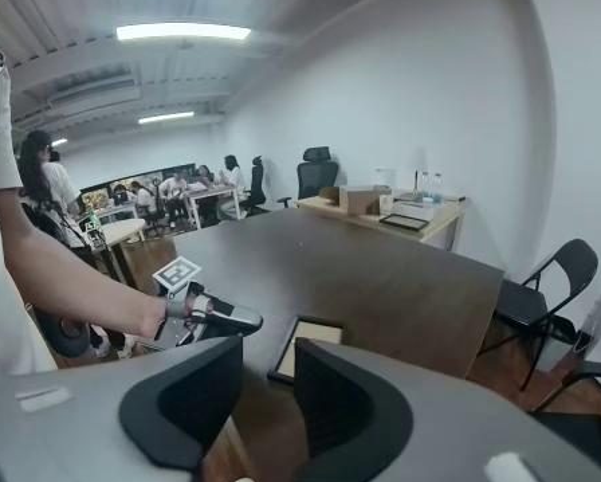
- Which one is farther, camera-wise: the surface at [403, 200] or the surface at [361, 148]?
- The surface at [361, 148] is further away.
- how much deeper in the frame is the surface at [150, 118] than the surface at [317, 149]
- It's 2.5 feet farther away.
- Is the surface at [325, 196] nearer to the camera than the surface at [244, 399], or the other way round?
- The surface at [244, 399] is nearer the lens.
